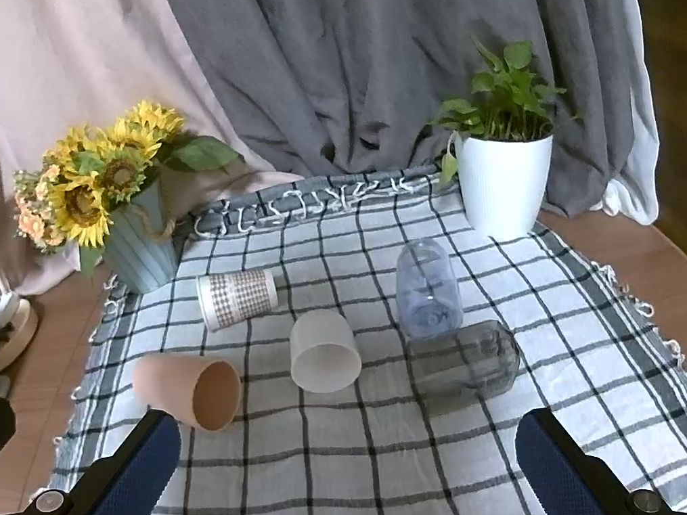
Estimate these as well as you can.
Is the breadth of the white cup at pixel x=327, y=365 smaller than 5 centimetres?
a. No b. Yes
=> a
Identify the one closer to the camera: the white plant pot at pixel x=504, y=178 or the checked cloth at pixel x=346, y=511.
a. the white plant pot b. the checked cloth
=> b
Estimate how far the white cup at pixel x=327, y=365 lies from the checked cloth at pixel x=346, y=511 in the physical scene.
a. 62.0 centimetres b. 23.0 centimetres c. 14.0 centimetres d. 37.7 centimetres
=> c
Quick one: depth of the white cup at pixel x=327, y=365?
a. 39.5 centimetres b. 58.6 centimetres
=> a
